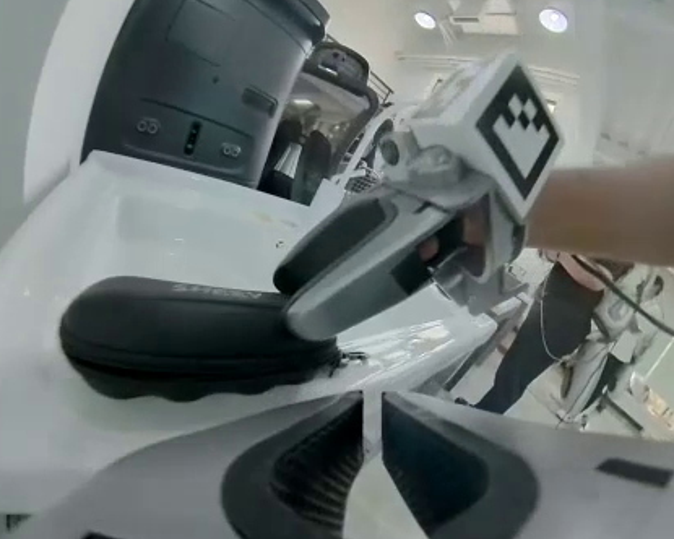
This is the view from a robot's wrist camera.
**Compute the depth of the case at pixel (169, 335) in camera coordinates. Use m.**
0.094

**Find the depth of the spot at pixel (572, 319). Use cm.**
76.5

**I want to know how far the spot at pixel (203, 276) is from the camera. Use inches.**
13.1

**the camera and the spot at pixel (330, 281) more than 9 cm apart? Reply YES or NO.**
YES

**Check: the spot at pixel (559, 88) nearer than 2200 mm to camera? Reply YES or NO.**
NO

